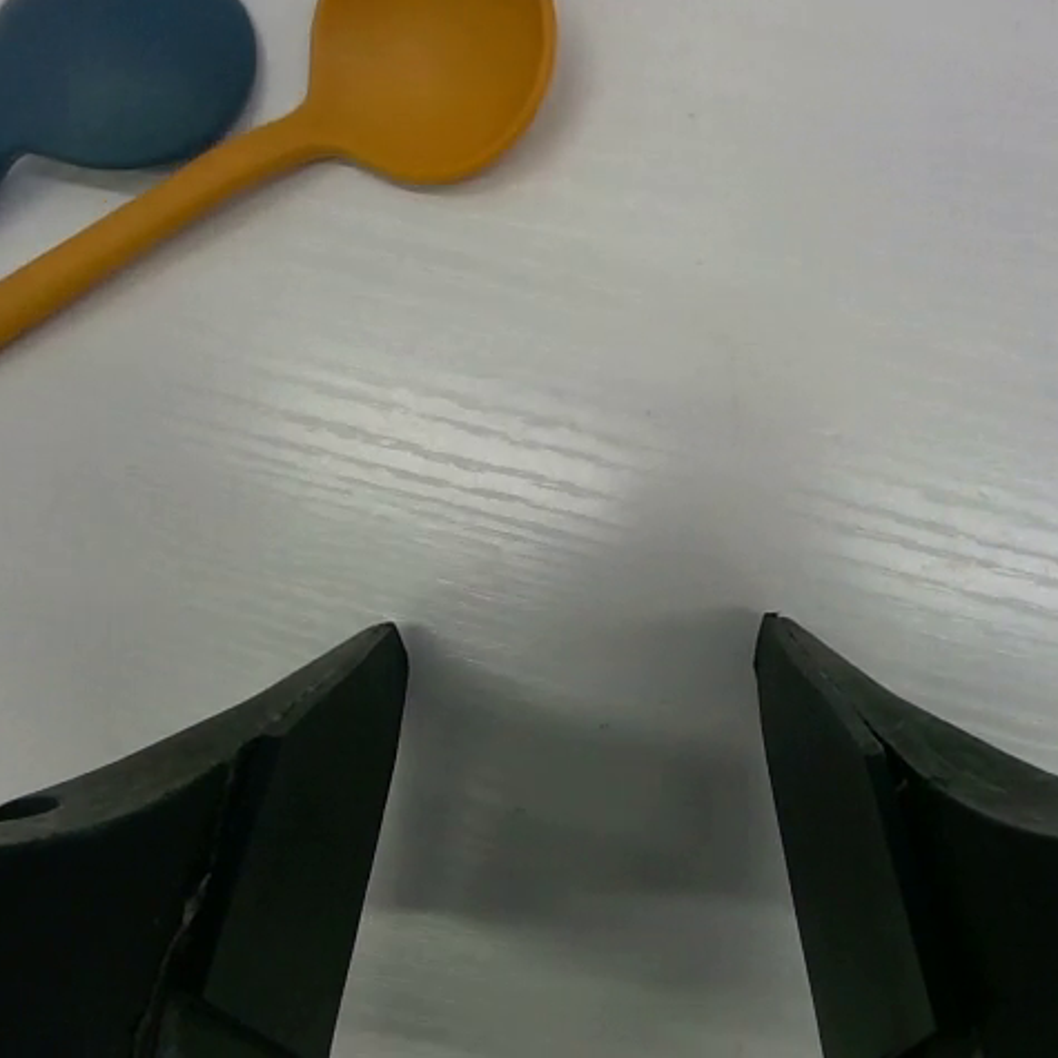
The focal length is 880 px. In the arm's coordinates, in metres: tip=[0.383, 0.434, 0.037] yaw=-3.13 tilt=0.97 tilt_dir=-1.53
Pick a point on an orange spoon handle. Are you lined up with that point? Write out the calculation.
Orange spoon handle: at (14, 306)
Spot straight below the gripper: (579, 643)
Offset right in the image ≈ -0.095 m
Offset up in the image ≈ 0.058 m
Image right, in the arm's axes = (cos(yaw), sin(yaw)) = (cos(-3.13), sin(-3.13)) = (-1.000, -0.012)
Image up, in the arm's axes = (-sin(yaw), cos(yaw)) = (0.012, -1.000)
Move = offset right · image right + offset up · image up = -0.095 · (-1.000, -0.012) + 0.058 · (0.012, -1.000) = (0.096, -0.057) m
Goal = tip + move = (0.383, 0.434) + (0.096, -0.057) = (0.479, 0.377) m
Distance to move = √(0.096² + (-0.057)²) = 0.112 m
Lined up (within 0.02 m)? 0.112 ≥ 0.02, so no
